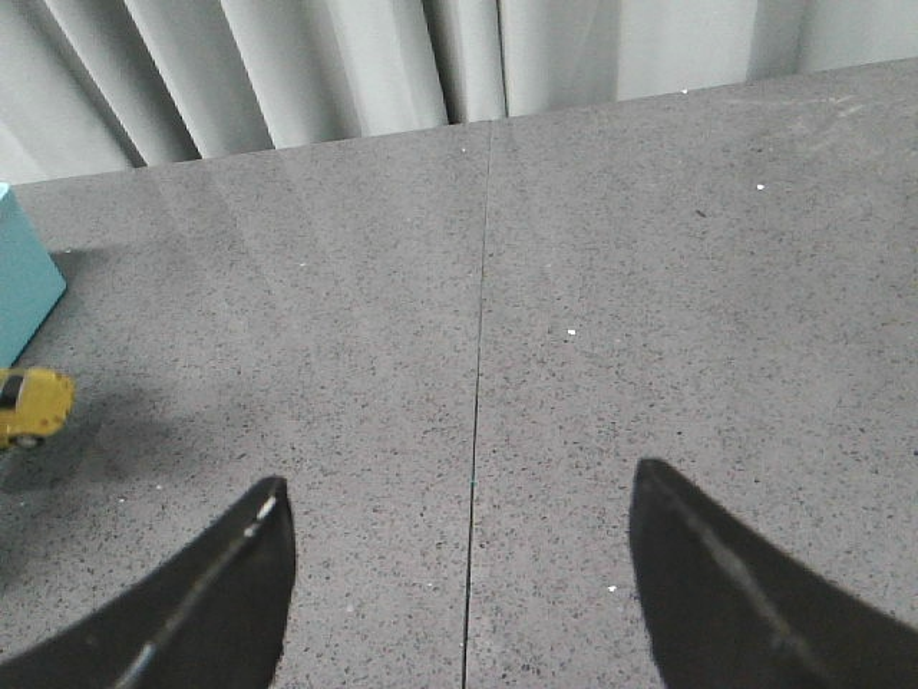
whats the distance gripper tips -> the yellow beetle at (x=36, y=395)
~15.4 in

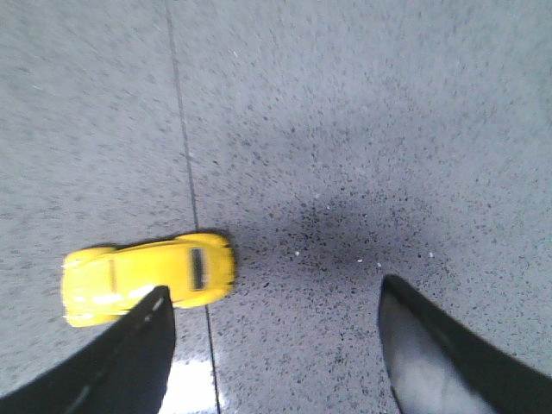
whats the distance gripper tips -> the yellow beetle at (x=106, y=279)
~7.0 in

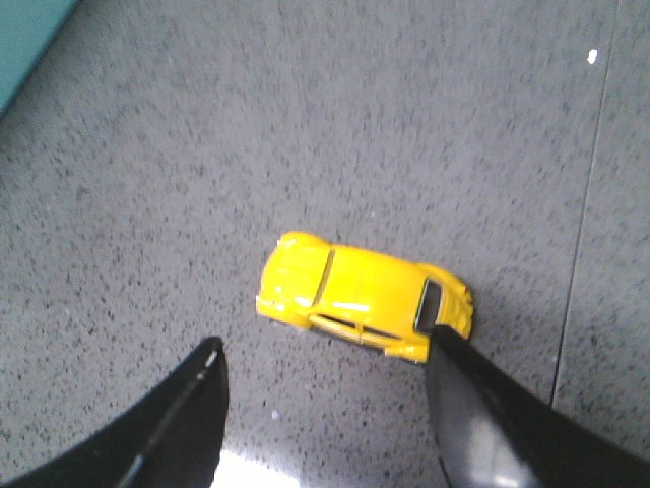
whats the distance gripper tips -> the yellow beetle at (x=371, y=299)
~4.2 in

